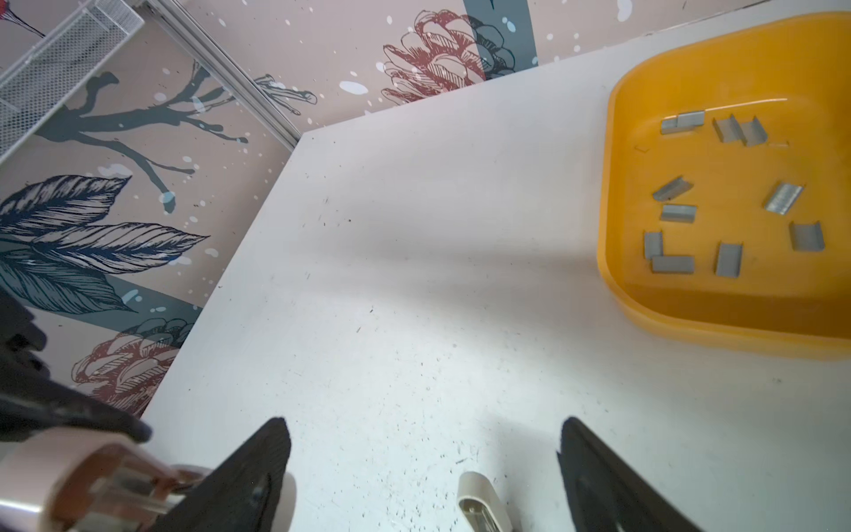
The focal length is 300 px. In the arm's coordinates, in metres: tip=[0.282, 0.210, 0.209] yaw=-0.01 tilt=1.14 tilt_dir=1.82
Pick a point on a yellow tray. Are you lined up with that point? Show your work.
Yellow tray: pixel (772, 71)
Going straight down, the gripper lands at: (542, 461)
Gap right in the picture ≈ 0.251 m
Gap up in the picture ≈ 0.252 m
Picture right, in the arm's axes = (cos(yaw), sin(yaw)) = (cos(-0.01), sin(-0.01)) = (1.000, -0.010)
Picture up, in the arm's axes = (-sin(yaw), cos(yaw)) = (0.010, 1.000)
Move = gap right · picture right + gap up · picture up = 0.251 · (1.000, -0.010) + 0.252 · (0.010, 1.000) = (0.254, 0.249) m
New position = tip + move = (0.282, 0.210) + (0.254, 0.249) = (0.536, 0.459) m
Length of the move = √(0.254² + 0.249²) = 0.356 m
Lined up (within 0.02 m)? 0.356 ≥ 0.02, so no
